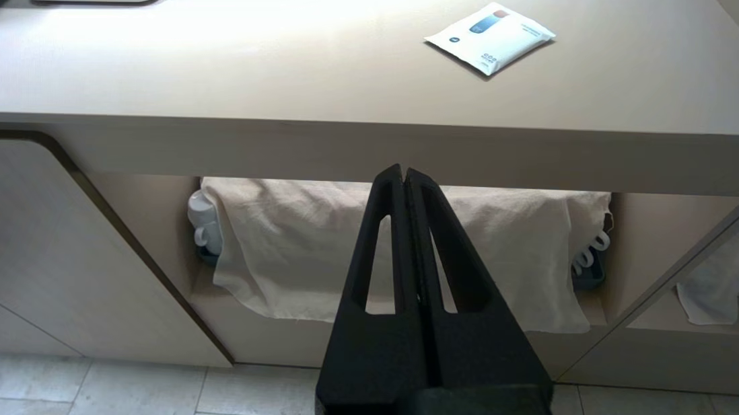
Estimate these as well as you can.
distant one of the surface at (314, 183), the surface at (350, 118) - The surface at (314, 183)
